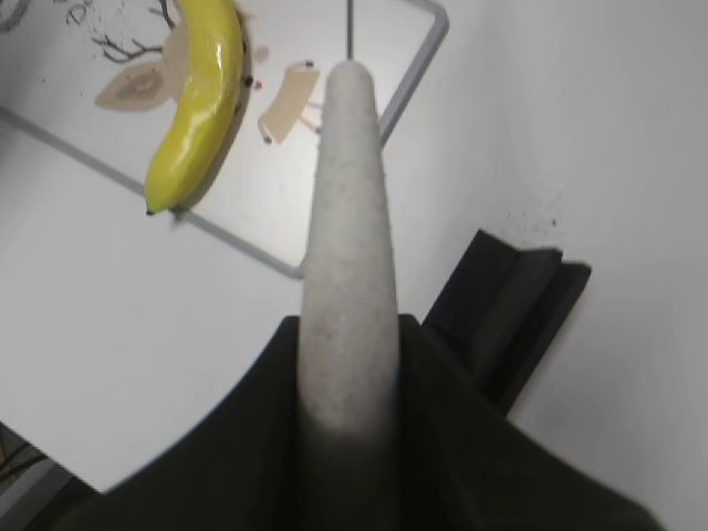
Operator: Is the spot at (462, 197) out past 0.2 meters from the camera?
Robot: Yes
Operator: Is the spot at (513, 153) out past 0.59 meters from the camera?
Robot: No
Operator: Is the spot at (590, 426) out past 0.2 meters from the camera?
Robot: Yes
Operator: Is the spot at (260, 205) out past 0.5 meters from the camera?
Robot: No
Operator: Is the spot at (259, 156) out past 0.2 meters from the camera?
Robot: Yes
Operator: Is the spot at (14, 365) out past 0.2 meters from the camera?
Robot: Yes
